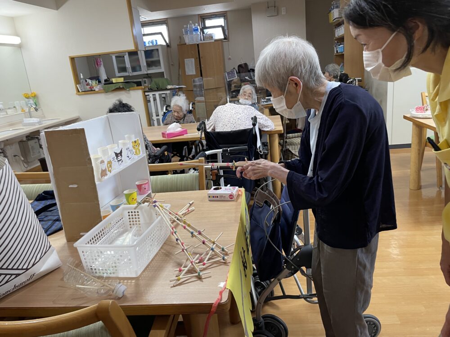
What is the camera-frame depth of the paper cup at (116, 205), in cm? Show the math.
Opposite edges: (111, 210), (123, 200)
Actual size across the view ≈ 7.7 cm
Size in the image = √((123 - 111)² + (210 - 200)²) = 16 px
Focal length ≈ 320 px
Distance = focal length · actual size / size in the image = 320 · 7.7 / 16 = 154.0 cm
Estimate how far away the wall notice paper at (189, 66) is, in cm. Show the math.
Opposite edges: (189, 58), (190, 75)
Actual size across the view ≈ 39.7 cm
Size in the image = √((190 - 189)² + (75 - 58)²) = 17 px
Distance = focal length · actual size / size in the image = 320 · 39.7 / 17 = 747.3 cm
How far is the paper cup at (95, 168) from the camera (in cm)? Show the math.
Opposite edges: (95, 154), (100, 181)
Actual size across the view ≈ 11.5 cm
Size in the image = √((100 - 95)² + (181 - 154)²) = 27 px
Distance = focal length · actual size / size in the image = 320 · 11.5 / 27 = 136.3 cm
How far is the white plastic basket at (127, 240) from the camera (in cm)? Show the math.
Opposite edges: (87, 272), (159, 214)
Actual size across the view ≈ 31.4 cm
Size in the image = √((159 - 87)² + (272 - 214)²) = 92 px
Distance = focal length · actual size / size in the image = 320 · 31.4 / 92 = 109.2 cm
